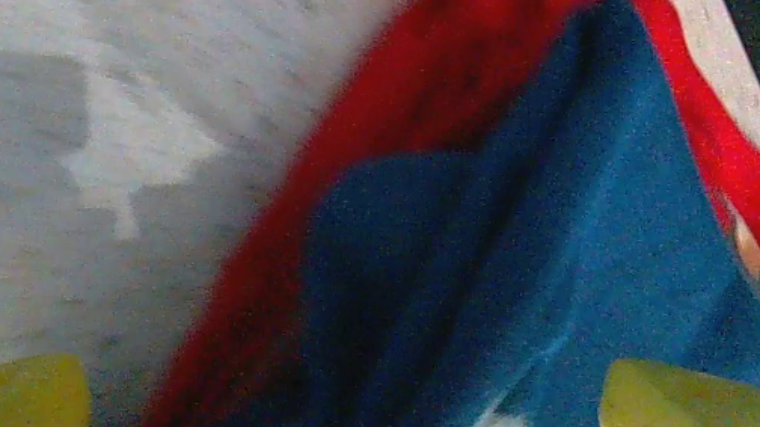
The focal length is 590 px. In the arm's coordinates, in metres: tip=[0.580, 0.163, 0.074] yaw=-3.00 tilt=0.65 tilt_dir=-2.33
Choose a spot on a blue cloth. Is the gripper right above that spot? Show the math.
Blue cloth: at (474, 278)
Spot straight below the gripper: (234, 304)
Gap right in the image ≈ 0.027 m
Gap up in the image ≈ 0.014 m
Image right, in the arm's axes = (cos(yaw), sin(yaw)) = (cos(-3.00), sin(-3.00)) = (-0.990, -0.141)
Image up, in the arm's axes = (-sin(yaw), cos(yaw)) = (0.141, -0.990)
Move = gap right × image right + gap up × image up = 0.027 × (-0.990, -0.141) + 0.014 × (0.141, -0.990) = (-0.025, -0.018) m
Target = tip + move = (0.580, 0.163) + (-0.025, -0.018) = (0.555, 0.145) m
Length of the move = √((-0.025)² + (-0.018)²) = 0.031 m
Lined up (within 0.02 m)? 0.031 ≥ 0.02, so no
